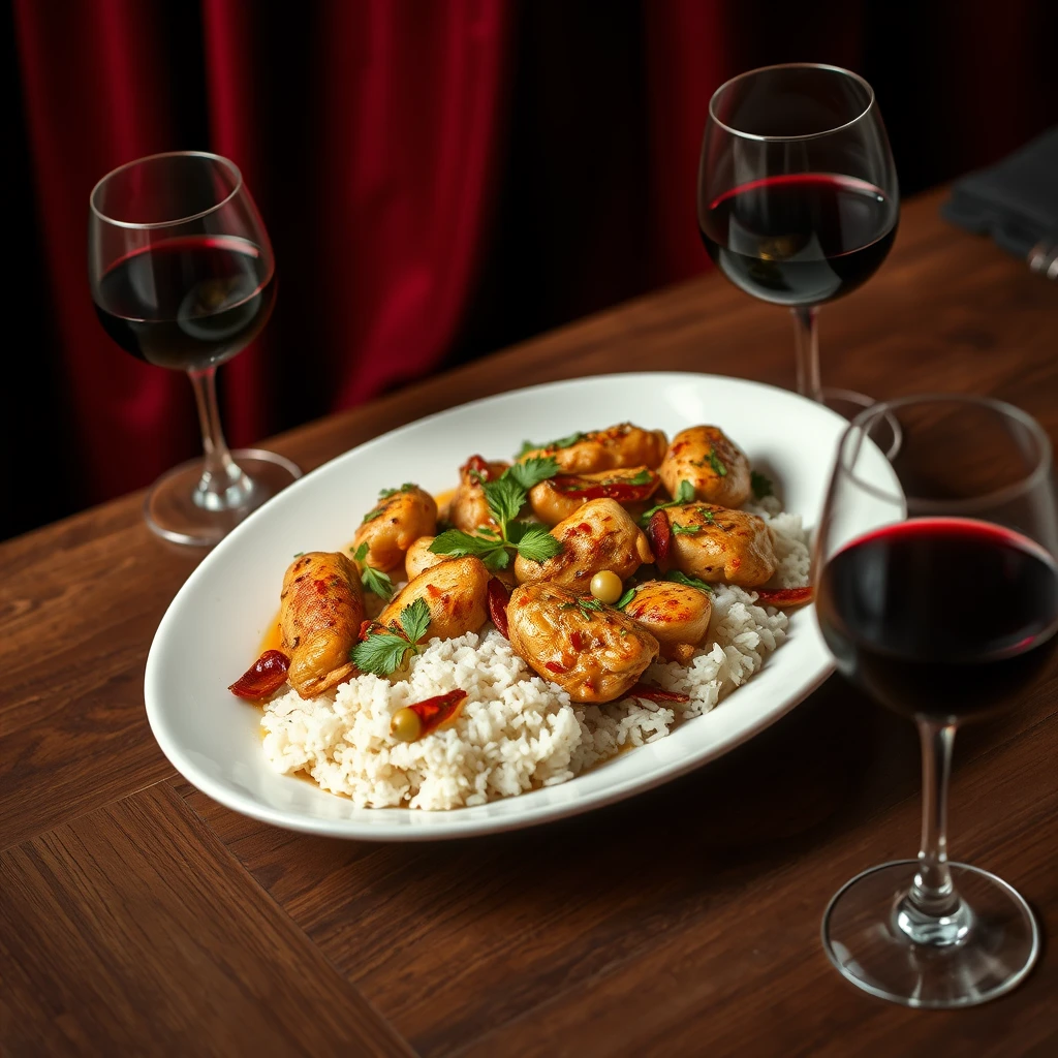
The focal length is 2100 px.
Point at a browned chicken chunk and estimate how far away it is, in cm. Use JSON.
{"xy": [578, 642], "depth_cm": 91.1}
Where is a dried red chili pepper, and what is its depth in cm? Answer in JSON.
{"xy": [603, 488], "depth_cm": 102.5}
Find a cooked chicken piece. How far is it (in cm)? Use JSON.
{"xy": [608, 449], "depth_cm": 105.7}
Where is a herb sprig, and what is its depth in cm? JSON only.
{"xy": [505, 521], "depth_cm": 100.8}
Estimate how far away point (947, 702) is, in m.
0.769
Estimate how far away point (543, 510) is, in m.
1.023
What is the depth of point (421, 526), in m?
1.027
